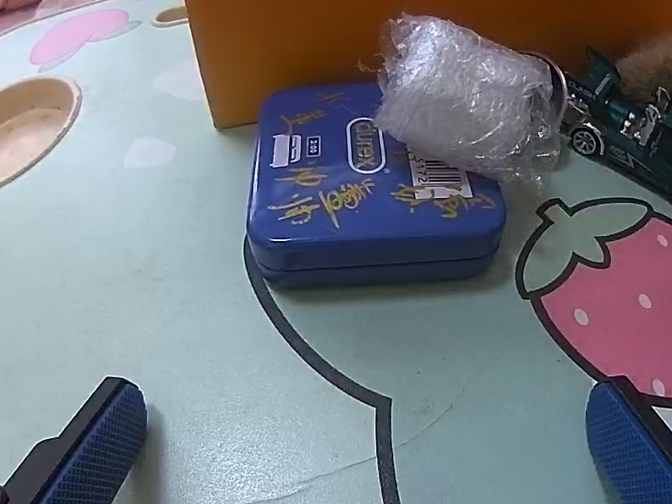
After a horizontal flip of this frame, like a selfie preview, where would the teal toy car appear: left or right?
left
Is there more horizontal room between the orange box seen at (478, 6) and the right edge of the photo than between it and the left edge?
no
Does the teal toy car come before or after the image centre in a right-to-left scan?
before
